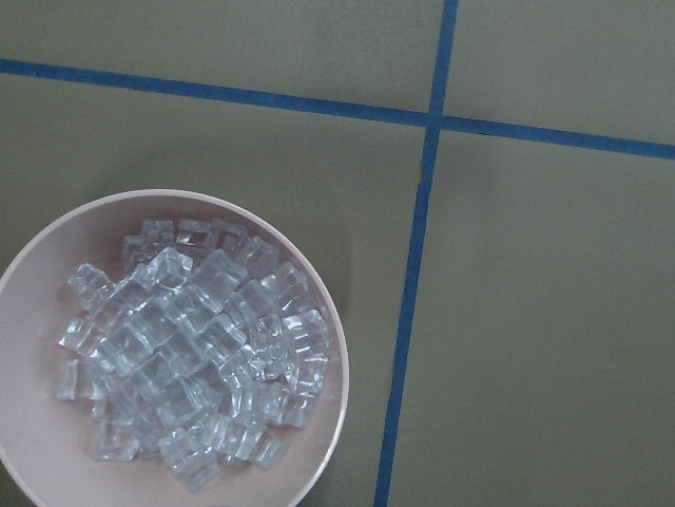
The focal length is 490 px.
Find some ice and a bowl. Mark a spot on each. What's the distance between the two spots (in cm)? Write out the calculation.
Ice: at (78, 386), depth ≈ 31.5 cm
Bowl: at (45, 433), depth ≈ 29.8 cm
Offset across the image ≈ 2.7 cm
Depth offset = 31.5 − 29.8 = 1.7 cm
Distance = √(offset across the image² + depth offset²) = √(2.7² + 1.7²) = 3.2 cm
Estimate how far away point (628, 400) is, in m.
0.363
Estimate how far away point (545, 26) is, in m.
0.349
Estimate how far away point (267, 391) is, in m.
0.311
